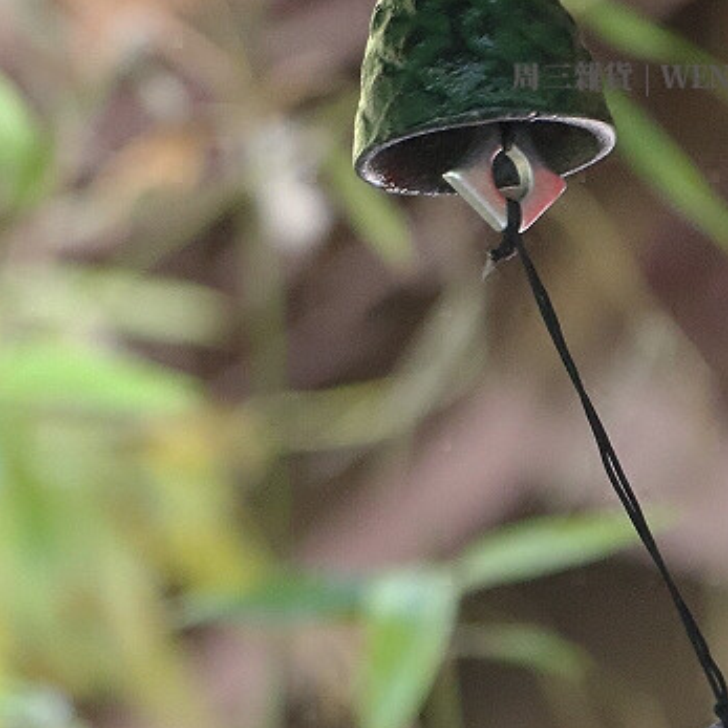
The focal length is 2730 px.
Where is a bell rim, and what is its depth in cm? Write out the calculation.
Pixel: (475, 120)
Endpoints: (353, 164), (613, 124)
Size in pixels = sqrt((613 - 353)^2 + (164 - 124)^2) = 263 px
Physical size: about 4.3 cm
Depth = focal length * physical size / size in pixels = 2730 * 4.3 / 263 = 44.6 cm
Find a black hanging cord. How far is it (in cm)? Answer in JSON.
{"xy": [619, 473], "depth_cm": 47.1}
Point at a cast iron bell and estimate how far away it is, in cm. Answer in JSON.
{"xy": [475, 74], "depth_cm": 42.9}
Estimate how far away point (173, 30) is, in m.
1.044
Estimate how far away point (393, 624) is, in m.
0.728
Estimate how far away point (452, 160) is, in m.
0.464
